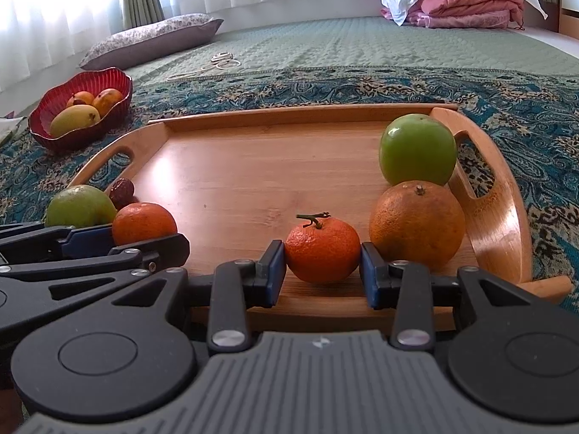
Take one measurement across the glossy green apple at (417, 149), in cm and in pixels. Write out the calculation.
Real size ≈ 5.4 cm
Opposite edges: (379, 149), (456, 149)
Size in pixels = 456 − 379 = 77 px
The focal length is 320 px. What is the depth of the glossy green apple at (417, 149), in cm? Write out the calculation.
Distance from the camera = focal length × real size / size in pixels = 320 × 5.4 / 77 = 22.4 cm
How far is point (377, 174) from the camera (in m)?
0.252
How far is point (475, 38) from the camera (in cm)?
86.1
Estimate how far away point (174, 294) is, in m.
0.071
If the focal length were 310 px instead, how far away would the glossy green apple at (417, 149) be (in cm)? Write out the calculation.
Distance from the camera = focal length × real size / size in pixels = 310 × 5.4 / 77 = 21.7 cm
